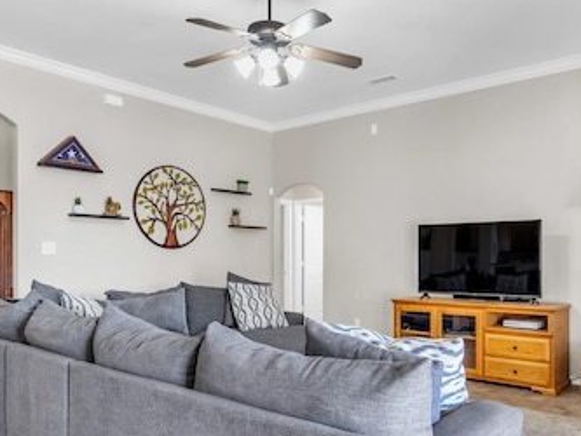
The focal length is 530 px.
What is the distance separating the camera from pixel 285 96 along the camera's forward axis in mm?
5902

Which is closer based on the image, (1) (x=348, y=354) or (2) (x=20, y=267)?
(1) (x=348, y=354)

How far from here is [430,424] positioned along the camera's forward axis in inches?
57.6

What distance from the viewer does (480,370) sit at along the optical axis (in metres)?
4.56

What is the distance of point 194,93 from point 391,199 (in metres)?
2.41

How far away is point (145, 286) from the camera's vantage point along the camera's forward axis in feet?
18.4

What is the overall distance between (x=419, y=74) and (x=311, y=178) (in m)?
2.00

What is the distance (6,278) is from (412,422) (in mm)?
4482

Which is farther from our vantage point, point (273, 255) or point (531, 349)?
point (273, 255)

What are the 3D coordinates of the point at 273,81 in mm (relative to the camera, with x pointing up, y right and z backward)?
(919, -109, -3680)

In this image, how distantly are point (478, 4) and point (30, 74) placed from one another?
3.78 meters

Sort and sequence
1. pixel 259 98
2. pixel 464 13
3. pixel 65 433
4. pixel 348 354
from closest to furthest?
pixel 348 354 < pixel 65 433 < pixel 464 13 < pixel 259 98

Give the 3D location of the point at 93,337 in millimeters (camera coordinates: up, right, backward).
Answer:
(-559, -909, -2495)

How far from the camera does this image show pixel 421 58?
15.4ft

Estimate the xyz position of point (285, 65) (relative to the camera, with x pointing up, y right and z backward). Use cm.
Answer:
(100, -3, -360)

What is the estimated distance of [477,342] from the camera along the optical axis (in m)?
4.59

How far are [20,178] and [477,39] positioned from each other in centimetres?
400

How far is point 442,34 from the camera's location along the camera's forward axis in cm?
419

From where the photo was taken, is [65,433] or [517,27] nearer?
[65,433]

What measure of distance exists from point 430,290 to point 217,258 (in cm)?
253

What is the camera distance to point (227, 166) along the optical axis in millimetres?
6535

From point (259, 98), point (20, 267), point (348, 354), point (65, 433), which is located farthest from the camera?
point (259, 98)

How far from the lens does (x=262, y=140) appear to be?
23.0 feet
